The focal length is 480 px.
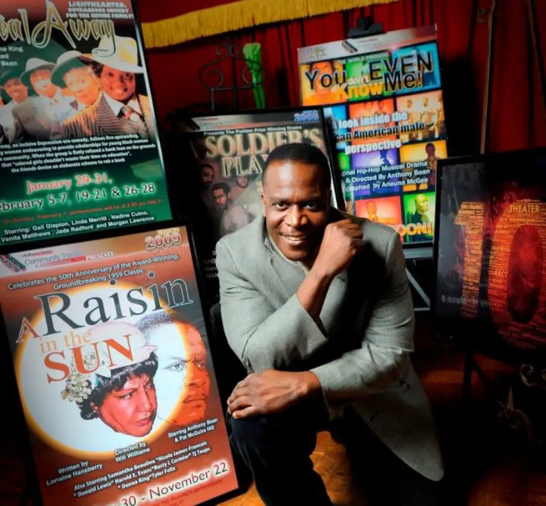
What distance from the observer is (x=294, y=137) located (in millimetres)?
2391

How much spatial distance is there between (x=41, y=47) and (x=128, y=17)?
336 millimetres

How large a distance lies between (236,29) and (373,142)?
52.8 inches

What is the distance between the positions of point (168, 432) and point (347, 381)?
25.0 inches

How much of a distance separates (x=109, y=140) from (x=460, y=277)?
1.42m

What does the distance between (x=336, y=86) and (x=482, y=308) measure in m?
1.40

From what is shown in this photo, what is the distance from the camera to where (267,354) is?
1.29 m

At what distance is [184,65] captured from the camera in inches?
132

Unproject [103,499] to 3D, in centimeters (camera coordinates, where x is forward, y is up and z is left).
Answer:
(145, -75, 51)

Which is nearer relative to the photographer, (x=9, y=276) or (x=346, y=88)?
(x=9, y=276)

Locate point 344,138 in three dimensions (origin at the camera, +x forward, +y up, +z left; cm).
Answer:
(254, 61, -38)

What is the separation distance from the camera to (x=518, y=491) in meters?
1.58

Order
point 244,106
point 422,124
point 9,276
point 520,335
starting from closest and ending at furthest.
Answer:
point 9,276, point 520,335, point 422,124, point 244,106

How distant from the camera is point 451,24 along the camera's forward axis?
2.73 metres

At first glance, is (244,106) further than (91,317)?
Yes

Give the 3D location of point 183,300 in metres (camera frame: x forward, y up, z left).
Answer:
(1.58, -0.16, 0.30)

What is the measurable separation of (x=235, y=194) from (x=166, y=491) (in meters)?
1.29

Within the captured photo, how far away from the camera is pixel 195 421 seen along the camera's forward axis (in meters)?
1.57

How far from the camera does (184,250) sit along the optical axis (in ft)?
5.21

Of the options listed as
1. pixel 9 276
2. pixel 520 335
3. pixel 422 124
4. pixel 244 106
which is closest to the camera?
pixel 9 276

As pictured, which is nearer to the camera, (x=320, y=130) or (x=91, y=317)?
(x=91, y=317)

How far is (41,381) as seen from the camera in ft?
4.55

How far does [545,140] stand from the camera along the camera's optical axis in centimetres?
263
